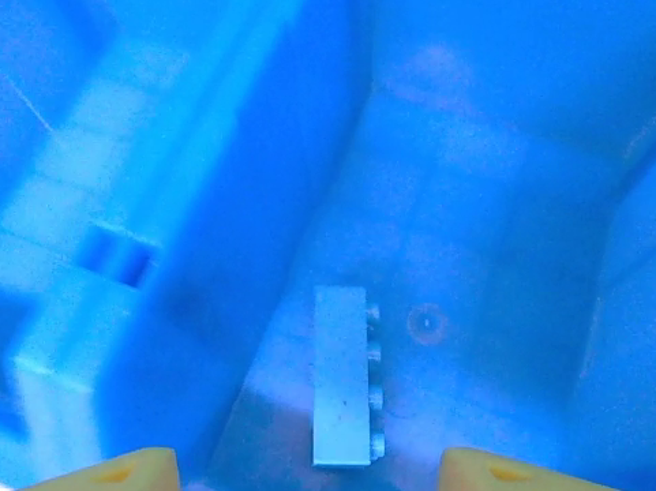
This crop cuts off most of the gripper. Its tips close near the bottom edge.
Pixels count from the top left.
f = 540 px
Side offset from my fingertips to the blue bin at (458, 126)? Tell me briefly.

Estimate: 75 millimetres to the right.

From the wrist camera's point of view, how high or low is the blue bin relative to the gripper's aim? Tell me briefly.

Approximately 23 millimetres up.

